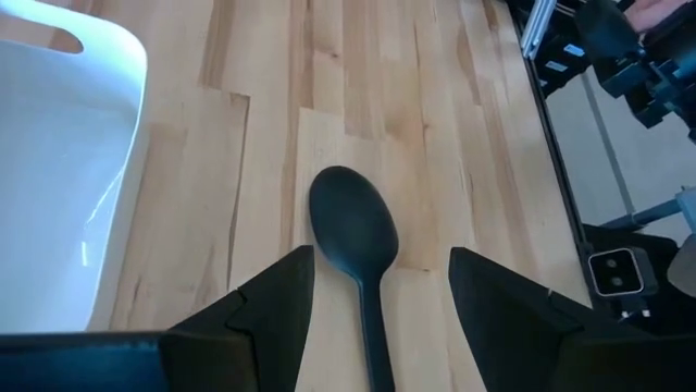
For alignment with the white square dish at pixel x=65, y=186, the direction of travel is left.
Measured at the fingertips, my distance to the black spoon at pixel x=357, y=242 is sixteen centimetres.
